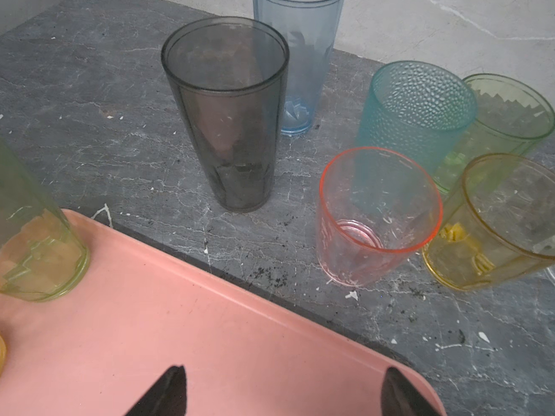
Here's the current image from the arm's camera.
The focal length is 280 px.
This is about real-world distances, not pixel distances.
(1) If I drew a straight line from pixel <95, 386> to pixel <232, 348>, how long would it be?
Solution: Approximately 3.9 in.
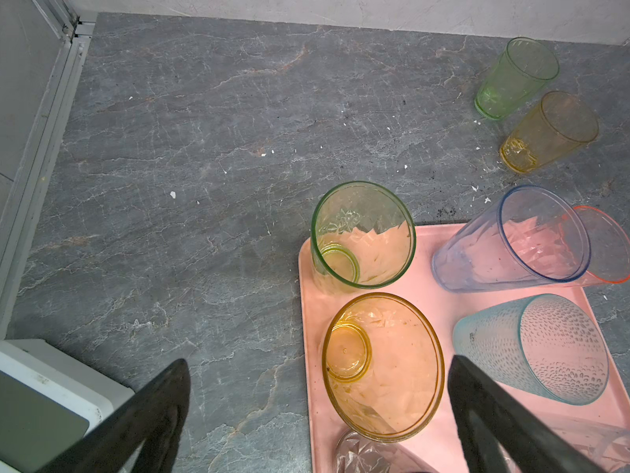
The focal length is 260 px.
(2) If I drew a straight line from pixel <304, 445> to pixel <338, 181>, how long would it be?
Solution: Approximately 11.7 in.
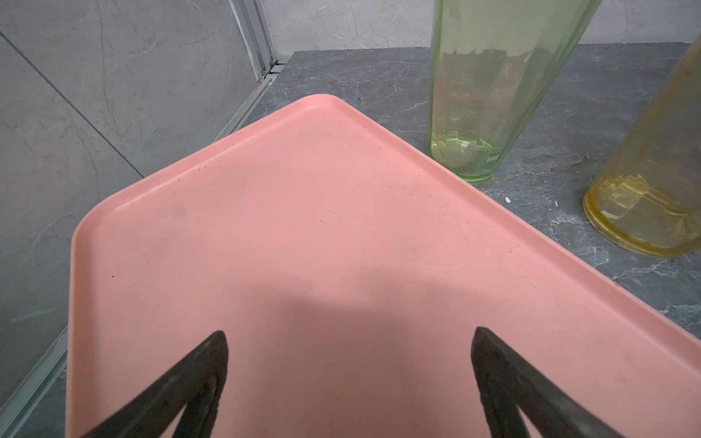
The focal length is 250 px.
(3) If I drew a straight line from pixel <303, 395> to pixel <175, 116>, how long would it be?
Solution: Approximately 12.9 in.
